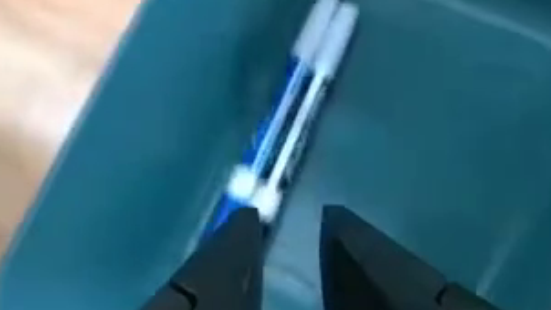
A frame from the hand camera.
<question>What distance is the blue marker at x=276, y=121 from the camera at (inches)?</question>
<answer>9.1</answer>
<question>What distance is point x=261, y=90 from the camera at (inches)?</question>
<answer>9.5</answer>
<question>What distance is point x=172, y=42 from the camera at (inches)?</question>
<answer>7.6</answer>
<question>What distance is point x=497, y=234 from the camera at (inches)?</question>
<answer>8.5</answer>
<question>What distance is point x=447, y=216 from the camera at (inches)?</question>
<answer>8.7</answer>
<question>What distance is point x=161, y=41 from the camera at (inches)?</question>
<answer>7.4</answer>
